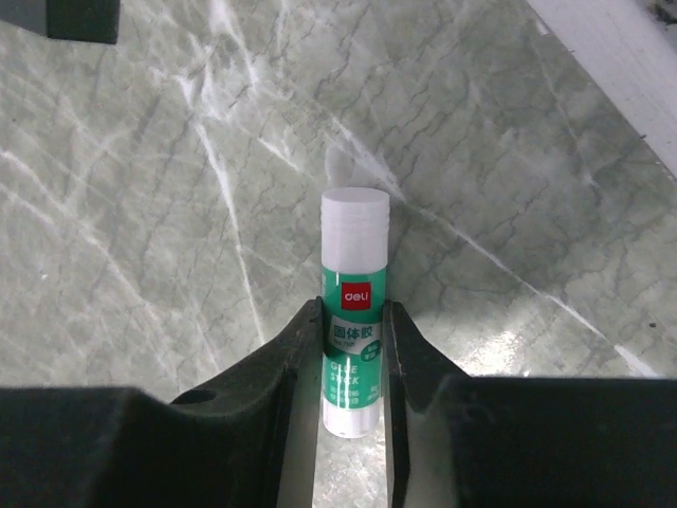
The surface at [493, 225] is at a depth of 132 mm.
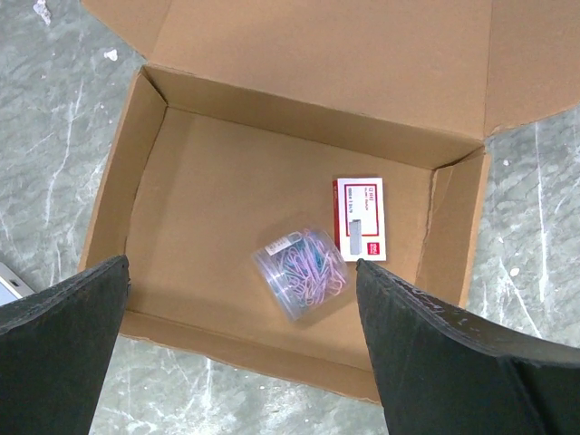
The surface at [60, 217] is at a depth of 316 mm.
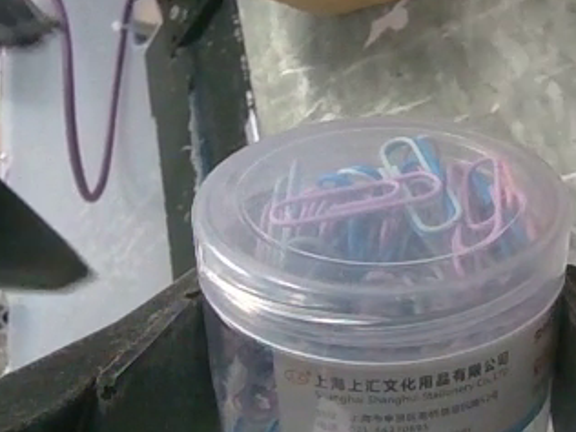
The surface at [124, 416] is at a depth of 92 mm.
